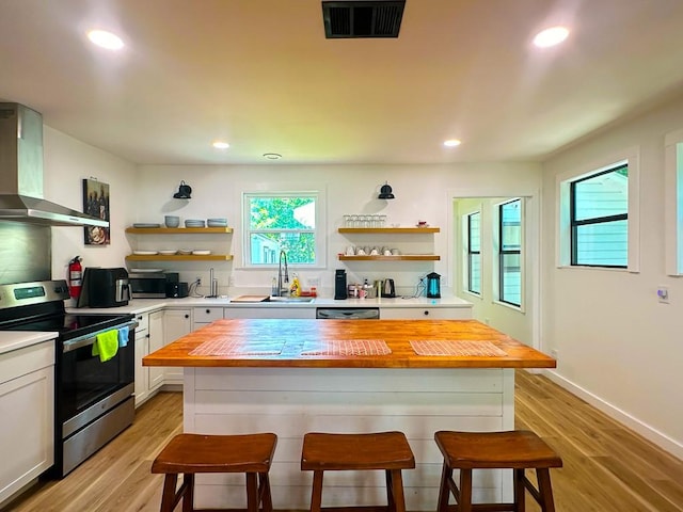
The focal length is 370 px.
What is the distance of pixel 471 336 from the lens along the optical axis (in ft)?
6.97

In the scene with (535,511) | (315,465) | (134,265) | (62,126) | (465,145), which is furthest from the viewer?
(134,265)

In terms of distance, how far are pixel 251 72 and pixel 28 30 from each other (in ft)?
3.35

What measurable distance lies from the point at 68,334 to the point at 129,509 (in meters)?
1.10

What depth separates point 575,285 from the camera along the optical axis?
3707mm

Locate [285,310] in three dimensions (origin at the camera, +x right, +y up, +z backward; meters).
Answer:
(-0.57, -0.56, -3.78)

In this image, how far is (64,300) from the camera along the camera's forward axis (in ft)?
10.5

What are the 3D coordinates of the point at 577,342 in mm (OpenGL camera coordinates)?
(2323, -855, -3666)

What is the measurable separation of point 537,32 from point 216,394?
237 cm

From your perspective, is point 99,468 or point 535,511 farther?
point 99,468

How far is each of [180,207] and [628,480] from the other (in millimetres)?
4665

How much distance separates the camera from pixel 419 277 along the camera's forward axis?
4.40 m

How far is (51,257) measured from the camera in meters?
3.11

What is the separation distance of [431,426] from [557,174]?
129 inches

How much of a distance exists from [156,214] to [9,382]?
8.88 feet

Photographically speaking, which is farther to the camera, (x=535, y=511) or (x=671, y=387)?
(x=671, y=387)

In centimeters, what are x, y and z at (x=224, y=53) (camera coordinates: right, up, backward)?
(-61, 105, -194)

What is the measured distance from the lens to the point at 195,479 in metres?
1.95

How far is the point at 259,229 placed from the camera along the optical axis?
14.7ft

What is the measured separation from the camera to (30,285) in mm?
2832

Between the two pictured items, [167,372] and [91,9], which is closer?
[91,9]

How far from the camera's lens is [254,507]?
152 cm

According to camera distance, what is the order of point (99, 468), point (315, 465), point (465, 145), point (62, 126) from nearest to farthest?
point (315, 465), point (99, 468), point (62, 126), point (465, 145)
